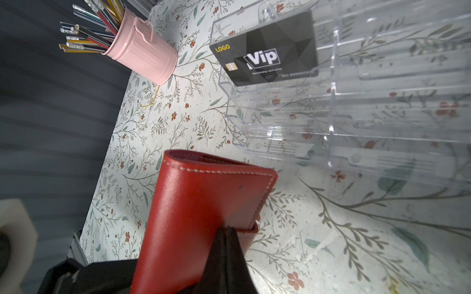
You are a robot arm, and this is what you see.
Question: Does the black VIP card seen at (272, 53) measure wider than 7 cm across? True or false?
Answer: false

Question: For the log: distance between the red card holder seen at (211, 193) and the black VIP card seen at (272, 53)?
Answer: Estimated: 11.5 cm.

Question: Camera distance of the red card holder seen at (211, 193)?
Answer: It's about 7.8 cm away.

